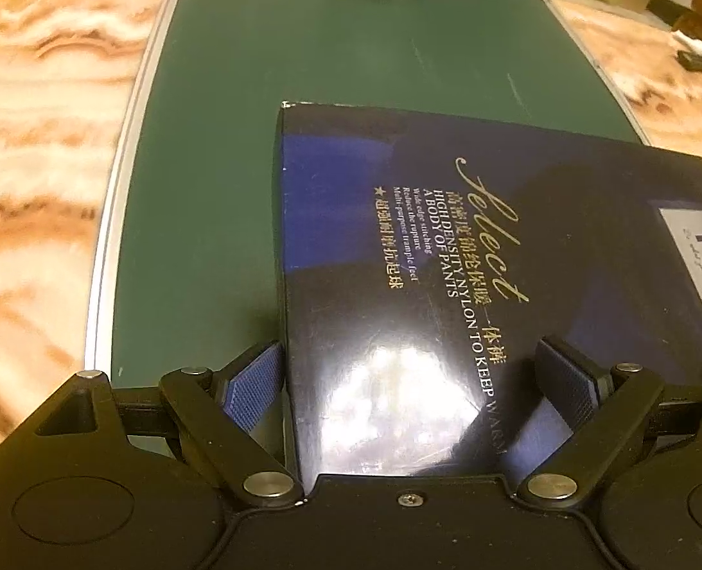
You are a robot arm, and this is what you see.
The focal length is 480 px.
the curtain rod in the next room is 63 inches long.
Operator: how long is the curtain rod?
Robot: 63 inches
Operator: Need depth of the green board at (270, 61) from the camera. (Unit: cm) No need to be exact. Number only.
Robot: 42
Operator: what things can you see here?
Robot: blue box, green board, marble-patterned surface, gripper
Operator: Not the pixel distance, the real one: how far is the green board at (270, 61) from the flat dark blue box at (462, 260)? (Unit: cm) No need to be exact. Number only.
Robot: 36
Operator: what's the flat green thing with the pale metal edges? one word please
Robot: board
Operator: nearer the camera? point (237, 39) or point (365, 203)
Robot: point (365, 203)
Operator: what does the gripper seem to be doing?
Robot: grasping a flat package
